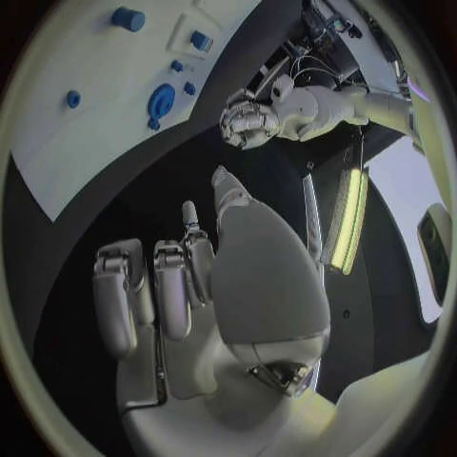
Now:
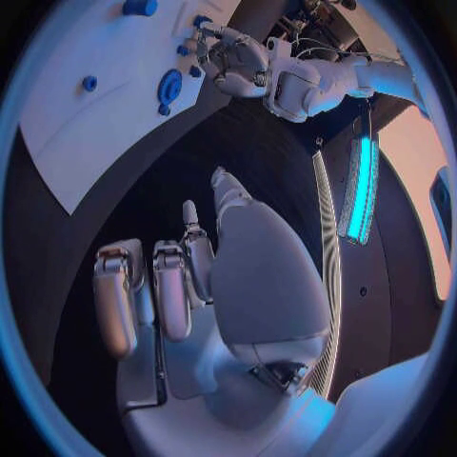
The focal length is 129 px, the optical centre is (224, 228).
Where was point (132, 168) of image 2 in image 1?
[118, 178]
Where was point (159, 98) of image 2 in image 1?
[149, 112]
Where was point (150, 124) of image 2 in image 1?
[139, 137]
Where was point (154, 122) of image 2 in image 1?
[143, 135]
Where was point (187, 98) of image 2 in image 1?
[179, 113]
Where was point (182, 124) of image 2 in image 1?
[172, 138]
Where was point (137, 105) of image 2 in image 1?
[125, 118]
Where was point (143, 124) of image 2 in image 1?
[130, 136]
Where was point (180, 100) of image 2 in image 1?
[171, 115]
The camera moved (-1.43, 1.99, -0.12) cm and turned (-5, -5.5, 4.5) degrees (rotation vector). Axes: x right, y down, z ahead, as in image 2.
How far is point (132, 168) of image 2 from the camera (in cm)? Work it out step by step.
Same point in image 1: (118, 178)
Lens distortion: too large to triangulate
Estimated depth ≈ 24.5 cm
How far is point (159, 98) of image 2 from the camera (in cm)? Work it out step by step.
Same point in image 1: (149, 112)
Lens distortion: too large to triangulate
Estimated depth ≈ 17.9 cm
